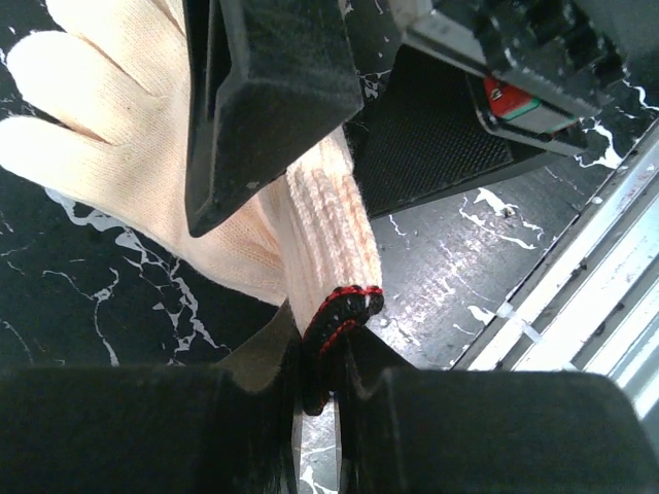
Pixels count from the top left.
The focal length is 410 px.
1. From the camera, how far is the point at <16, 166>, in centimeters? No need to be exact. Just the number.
17
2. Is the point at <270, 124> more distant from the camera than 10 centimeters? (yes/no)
No
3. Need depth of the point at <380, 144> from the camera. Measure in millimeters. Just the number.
149
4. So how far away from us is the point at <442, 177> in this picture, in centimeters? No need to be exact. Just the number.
13
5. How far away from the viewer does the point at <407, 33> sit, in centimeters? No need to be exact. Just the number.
6
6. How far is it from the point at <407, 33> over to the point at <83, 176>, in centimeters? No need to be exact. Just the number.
16
